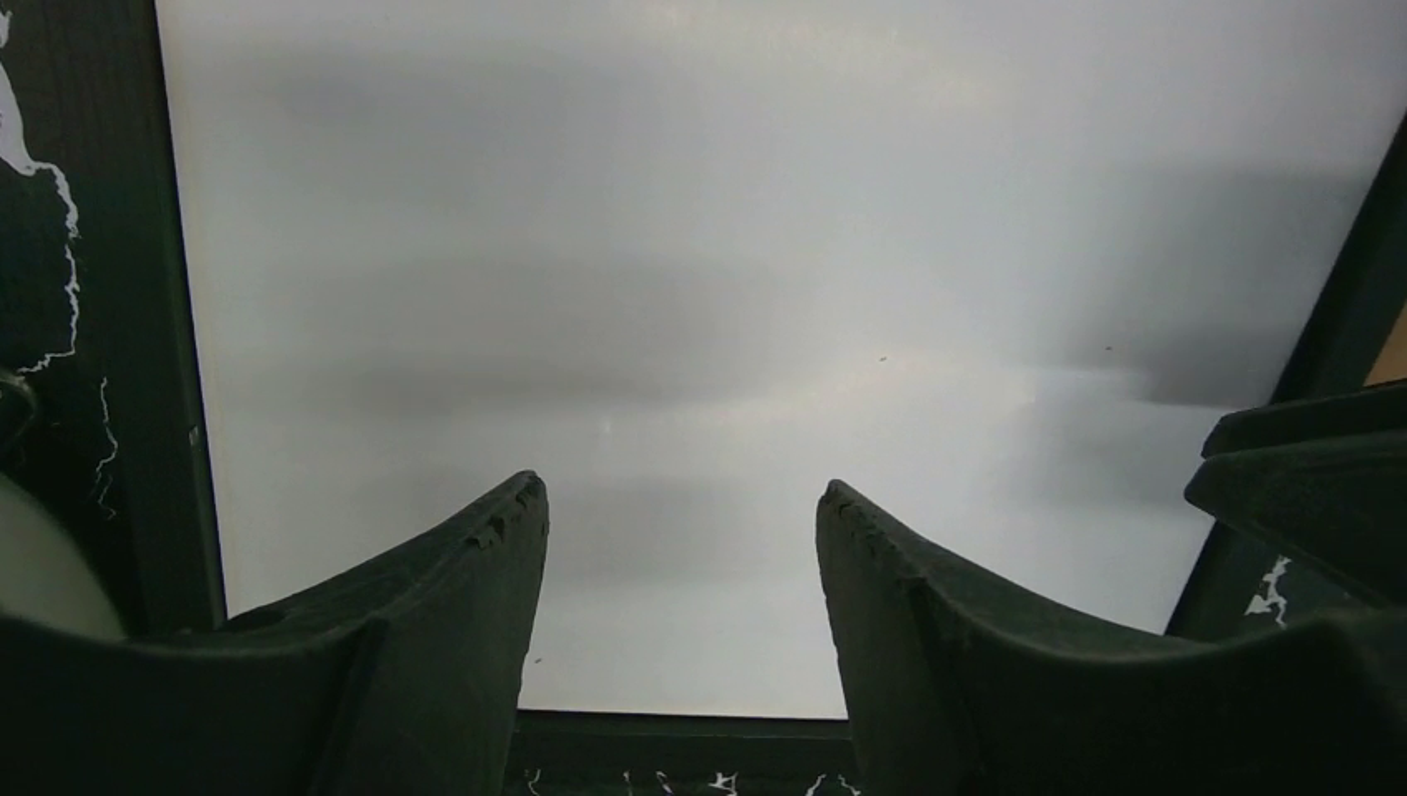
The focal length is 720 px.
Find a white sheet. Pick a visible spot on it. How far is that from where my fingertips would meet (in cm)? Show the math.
Where the fingertips would meet: pixel (679, 490), depth ≈ 14.9 cm
White sheet: pixel (747, 249), depth ≈ 18.6 cm
Ahead = object depth - fingertip depth = 18.6 - 14.9 = 3.7 cm
Right of the fingertips ≈ 1.7 cm
Down from the fingertips ≈ -5.8 cm
Total distance = √(ahead² + right² + down²) = √(3.7² + 1.7² + (-5.8)²) = 7.1 cm
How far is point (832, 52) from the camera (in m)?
0.17
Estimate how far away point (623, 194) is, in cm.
17.8
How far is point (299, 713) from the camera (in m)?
0.06
